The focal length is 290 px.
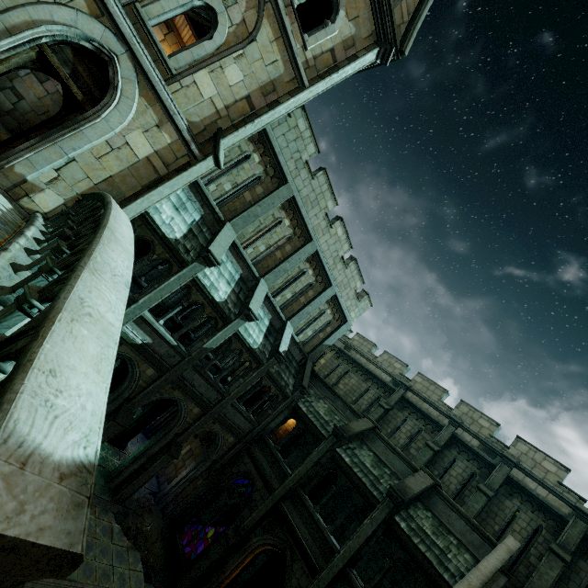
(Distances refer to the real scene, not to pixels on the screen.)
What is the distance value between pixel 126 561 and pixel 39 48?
1639 cm

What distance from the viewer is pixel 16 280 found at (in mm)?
3039

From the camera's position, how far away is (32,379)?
1.02m

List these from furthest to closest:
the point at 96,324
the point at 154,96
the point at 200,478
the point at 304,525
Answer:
1. the point at 200,478
2. the point at 304,525
3. the point at 154,96
4. the point at 96,324

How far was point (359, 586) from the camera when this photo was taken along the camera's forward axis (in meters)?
10.3

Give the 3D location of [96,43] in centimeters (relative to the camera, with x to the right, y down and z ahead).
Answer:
(-461, -586, 688)

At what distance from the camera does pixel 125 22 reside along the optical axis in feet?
23.4

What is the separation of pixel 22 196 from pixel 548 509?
22.3 meters

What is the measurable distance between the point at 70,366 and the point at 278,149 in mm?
13184

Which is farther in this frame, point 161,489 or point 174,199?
point 161,489

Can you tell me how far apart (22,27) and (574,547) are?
24.0 meters

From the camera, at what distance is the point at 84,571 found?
9586mm

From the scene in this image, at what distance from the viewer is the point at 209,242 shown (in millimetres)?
12086

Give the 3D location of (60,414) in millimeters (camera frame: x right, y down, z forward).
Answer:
(-823, 425, 1035)

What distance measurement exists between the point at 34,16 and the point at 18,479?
31.8ft

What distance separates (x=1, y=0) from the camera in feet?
19.7

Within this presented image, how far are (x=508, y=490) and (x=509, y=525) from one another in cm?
147

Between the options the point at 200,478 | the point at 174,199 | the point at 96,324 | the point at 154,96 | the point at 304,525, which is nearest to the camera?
the point at 96,324

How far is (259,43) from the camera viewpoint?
891cm

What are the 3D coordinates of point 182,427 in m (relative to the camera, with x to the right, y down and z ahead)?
(-5.21, 6.24, 13.72)

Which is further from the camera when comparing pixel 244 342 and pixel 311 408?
pixel 311 408

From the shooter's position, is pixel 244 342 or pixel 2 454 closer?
pixel 2 454

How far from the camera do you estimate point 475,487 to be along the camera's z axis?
48.0 ft
